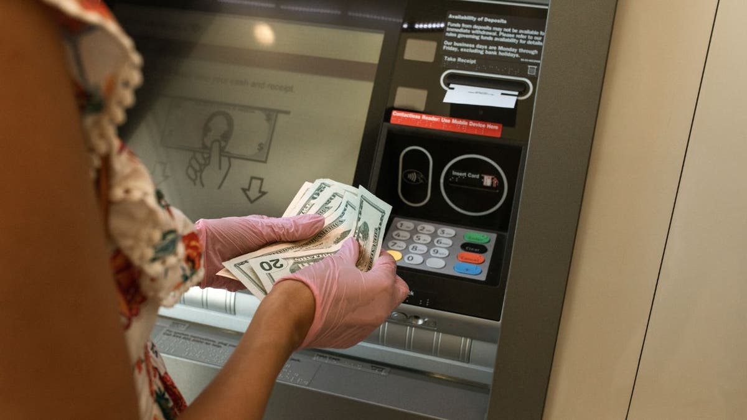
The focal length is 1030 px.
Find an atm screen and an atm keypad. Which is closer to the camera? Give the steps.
Atm screen: at (247, 107), depth ≈ 115.5 cm
Atm keypad: at (441, 248), depth ≈ 104.5 cm
Compare the depths: 104.5 < 115.5
Closer: atm keypad
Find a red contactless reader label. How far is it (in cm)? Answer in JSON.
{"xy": [446, 122], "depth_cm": 106.8}
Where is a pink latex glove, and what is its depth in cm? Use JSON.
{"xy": [350, 297], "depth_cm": 91.2}
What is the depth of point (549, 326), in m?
0.958
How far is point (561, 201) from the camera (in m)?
0.927
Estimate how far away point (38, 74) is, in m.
0.608
